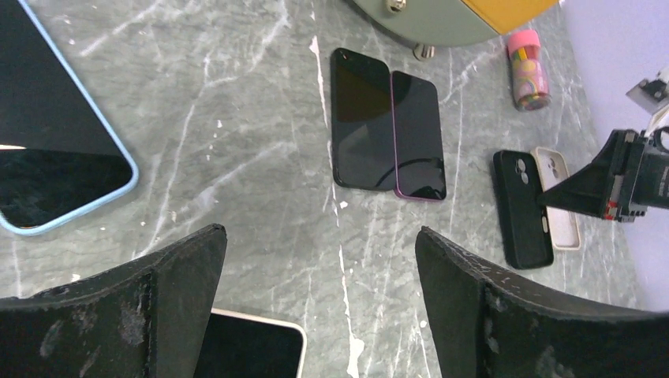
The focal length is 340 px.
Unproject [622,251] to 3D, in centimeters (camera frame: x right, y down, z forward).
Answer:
(50.1, 10.5, 58.5)

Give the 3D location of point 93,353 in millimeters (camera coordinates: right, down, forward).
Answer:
(-49, 33, 68)

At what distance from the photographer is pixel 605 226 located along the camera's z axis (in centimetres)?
57.5

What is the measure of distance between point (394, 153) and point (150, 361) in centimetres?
30.0

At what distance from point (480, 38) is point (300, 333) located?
34.1cm

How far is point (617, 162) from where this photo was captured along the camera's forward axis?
36.8 centimetres

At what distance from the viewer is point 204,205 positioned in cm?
25.5

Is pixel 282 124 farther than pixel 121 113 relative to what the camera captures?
Yes

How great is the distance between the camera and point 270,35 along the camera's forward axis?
0.32 metres

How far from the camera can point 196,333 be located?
0.386ft

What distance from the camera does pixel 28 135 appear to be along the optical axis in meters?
0.20

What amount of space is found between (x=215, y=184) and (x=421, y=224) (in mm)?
213

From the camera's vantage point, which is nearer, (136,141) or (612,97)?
(136,141)

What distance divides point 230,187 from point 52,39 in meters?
0.15

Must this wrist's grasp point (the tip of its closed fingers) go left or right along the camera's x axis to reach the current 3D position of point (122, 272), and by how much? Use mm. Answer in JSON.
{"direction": "left", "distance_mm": 51}

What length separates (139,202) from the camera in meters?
0.23

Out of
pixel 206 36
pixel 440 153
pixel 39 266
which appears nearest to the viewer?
pixel 39 266

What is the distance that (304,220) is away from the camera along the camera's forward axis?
29.3 cm

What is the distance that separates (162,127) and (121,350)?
8.29 inches

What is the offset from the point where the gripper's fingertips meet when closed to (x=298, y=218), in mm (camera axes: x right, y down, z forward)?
(-24, 6, 142)

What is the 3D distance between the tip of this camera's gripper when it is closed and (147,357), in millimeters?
79

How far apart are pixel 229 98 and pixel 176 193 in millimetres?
92

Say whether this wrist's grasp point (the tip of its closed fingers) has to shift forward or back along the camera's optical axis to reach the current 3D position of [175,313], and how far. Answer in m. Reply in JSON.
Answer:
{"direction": "back", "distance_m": 0.047}

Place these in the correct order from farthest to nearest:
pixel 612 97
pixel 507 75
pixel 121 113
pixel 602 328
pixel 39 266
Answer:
pixel 612 97, pixel 507 75, pixel 121 113, pixel 39 266, pixel 602 328

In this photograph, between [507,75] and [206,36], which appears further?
[507,75]

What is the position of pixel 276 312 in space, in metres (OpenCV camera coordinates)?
(-0.044, 0.094, 0.264)

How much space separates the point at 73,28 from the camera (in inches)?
9.37
